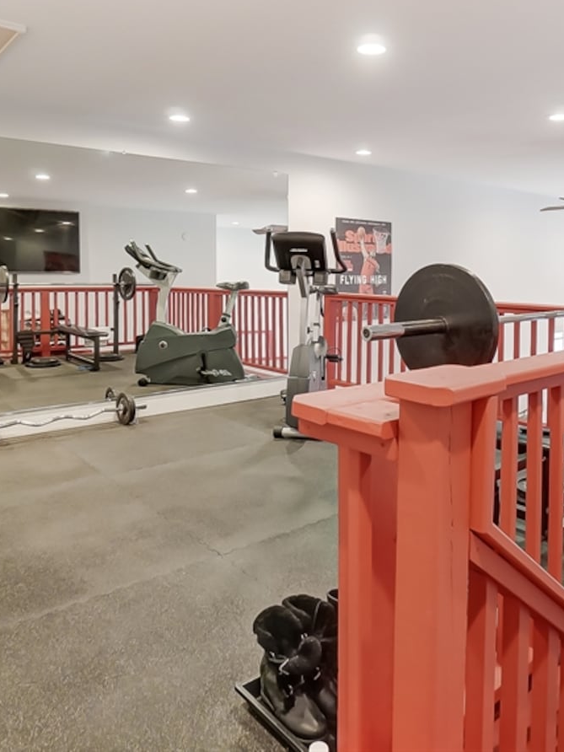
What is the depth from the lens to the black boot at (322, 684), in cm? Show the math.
Edges: (313, 595), (329, 729)
True size parallel to the image plane ≈ 39.7 cm
Size in the image = √((329 − 313)² + (729 − 595)²) = 135 px
Focal length ≈ 570 px
Depth = focal length × true size ÷ size in the image = 570 × 39.7 ÷ 135 = 167.6 cm
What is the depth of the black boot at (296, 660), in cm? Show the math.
Edges: (292, 595), (301, 740)
True size parallel to the image plane ≈ 41.2 cm
Size in the image = √((301 − 292)² + (740 − 595)²) = 145 px
Depth = focal length × true size ÷ size in the image = 570 × 41.2 ÷ 145 = 162.0 cm
